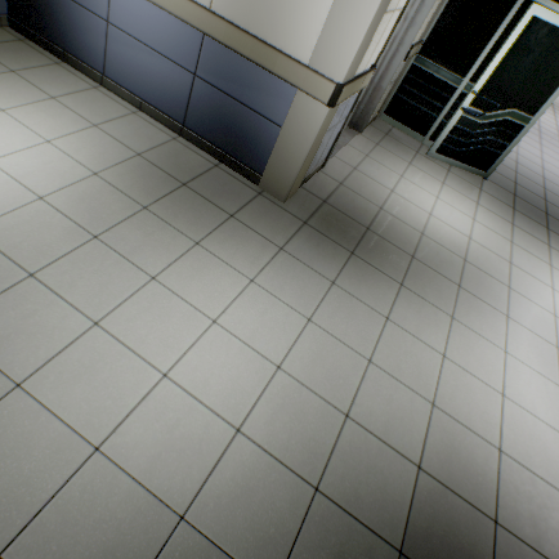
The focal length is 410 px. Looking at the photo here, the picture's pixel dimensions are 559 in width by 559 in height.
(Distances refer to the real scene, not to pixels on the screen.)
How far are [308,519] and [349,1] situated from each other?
3137 millimetres

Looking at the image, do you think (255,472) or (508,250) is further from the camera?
(508,250)

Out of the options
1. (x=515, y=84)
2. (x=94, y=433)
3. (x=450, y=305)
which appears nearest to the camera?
(x=94, y=433)

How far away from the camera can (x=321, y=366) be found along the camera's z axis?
8.95ft

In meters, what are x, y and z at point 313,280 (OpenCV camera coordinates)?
(0.26, 0.00, 3.27)

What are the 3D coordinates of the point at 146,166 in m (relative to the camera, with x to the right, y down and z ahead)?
(-1.14, -0.96, 3.43)

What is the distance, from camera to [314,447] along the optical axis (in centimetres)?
233

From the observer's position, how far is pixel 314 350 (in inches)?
110

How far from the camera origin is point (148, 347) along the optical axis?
235 cm

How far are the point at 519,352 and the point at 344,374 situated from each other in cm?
183

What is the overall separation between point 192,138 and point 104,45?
1197mm

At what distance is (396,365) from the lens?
2.99 meters

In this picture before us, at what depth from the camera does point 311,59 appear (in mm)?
3049

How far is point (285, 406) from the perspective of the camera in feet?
7.98

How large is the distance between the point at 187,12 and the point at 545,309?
4302 millimetres

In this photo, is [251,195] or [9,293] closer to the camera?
[9,293]

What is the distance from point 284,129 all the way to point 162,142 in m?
1.18

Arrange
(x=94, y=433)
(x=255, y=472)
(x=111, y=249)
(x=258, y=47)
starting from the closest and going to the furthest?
1. (x=94, y=433)
2. (x=255, y=472)
3. (x=111, y=249)
4. (x=258, y=47)

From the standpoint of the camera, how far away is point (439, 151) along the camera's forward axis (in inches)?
231

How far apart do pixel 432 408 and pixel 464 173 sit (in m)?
4.28

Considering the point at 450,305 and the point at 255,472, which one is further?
the point at 450,305

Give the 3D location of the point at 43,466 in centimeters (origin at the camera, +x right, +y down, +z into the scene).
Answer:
(-104, 82, 178)

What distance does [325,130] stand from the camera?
3.52m
